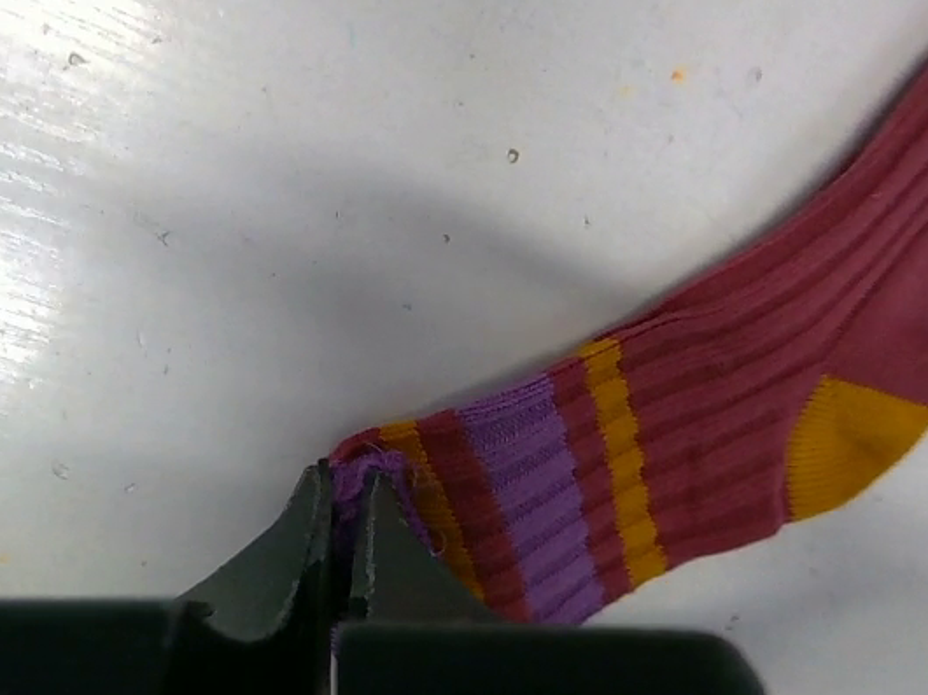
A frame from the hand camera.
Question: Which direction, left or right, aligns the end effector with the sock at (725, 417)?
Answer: Confirmed: right.

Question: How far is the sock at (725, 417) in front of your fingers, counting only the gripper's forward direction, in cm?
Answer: 3.4 cm in the pointing direction.

